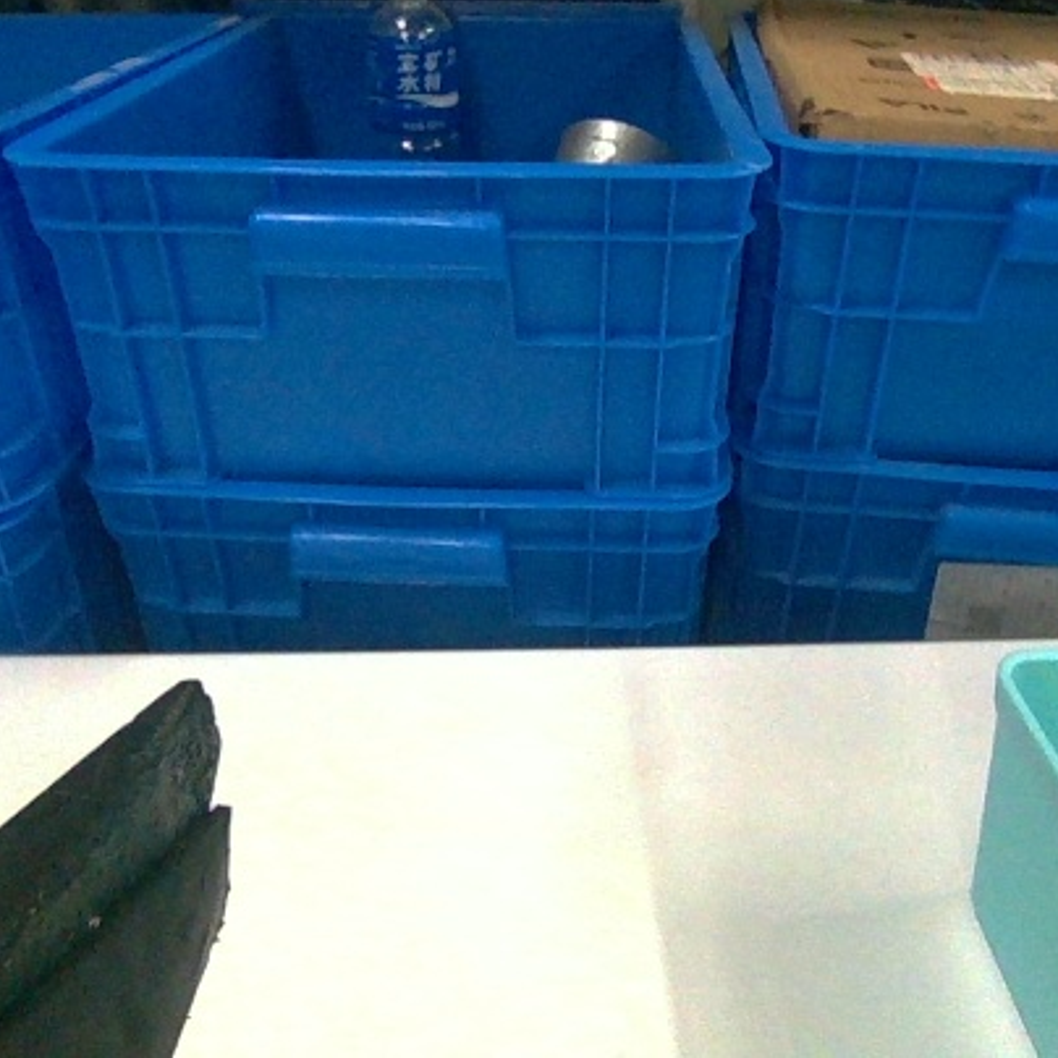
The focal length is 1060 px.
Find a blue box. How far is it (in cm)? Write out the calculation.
Position in the image: (307, 305)
Edges: (46, 237), (737, 255)
Apparent size = √((737 - 46)² + (255 - 237)²) = 691 px
Physical size ≈ 28.9 cm
Distance = focal length × physical size / apparent size = 1060 × 28.9 / 691 = 44.3 cm
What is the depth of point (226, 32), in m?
0.697
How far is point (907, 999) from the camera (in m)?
0.345
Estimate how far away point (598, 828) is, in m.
0.405
